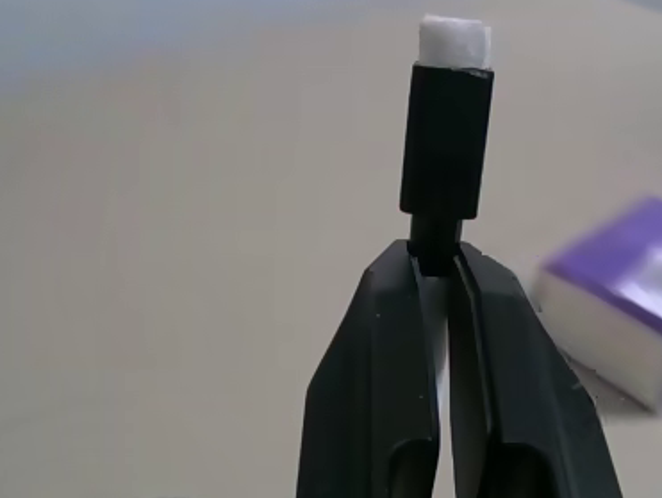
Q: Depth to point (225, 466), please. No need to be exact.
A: approx. 0.41m
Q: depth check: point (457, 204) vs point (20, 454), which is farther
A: point (20, 454)
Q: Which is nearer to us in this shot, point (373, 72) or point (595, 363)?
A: point (595, 363)
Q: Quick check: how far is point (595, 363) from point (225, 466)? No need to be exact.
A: approx. 0.23m
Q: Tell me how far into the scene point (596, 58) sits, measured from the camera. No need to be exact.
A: approx. 0.74m
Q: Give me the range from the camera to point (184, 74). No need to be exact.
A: approx. 0.82m
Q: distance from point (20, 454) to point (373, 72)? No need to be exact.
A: approx. 0.52m
